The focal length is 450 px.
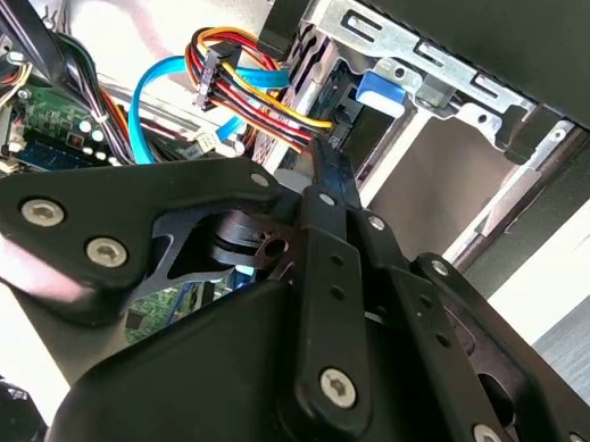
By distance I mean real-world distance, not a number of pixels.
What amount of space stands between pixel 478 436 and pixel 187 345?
45 millimetres

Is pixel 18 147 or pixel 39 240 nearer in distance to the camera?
pixel 39 240

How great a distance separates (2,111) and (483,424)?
0.34 metres

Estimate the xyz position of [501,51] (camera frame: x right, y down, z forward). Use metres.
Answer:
(0.062, -0.050, 0.131)

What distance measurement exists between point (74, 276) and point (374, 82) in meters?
0.12

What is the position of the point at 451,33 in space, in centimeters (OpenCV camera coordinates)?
(4.6, -5.4, 12.8)

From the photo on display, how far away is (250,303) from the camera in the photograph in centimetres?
8.2

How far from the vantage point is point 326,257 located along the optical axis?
0.303 ft

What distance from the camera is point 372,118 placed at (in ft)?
0.54

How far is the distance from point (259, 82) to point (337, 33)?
2.37 inches

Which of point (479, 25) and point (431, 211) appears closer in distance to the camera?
point (479, 25)

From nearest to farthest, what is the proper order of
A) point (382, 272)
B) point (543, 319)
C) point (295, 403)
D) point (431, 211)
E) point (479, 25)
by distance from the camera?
point (295, 403)
point (382, 272)
point (479, 25)
point (431, 211)
point (543, 319)

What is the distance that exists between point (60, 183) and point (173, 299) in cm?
34.2

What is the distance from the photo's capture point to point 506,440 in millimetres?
70

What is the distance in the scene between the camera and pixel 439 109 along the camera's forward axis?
16.1 centimetres

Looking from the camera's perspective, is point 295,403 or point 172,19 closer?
point 295,403

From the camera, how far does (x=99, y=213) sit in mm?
77

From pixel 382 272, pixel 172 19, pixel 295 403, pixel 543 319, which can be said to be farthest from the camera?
pixel 543 319

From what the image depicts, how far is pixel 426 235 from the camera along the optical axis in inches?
9.44

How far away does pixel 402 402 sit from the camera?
3.03 inches

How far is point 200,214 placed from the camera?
0.320ft

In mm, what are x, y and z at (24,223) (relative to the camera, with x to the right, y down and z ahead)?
(-41, 0, 68)
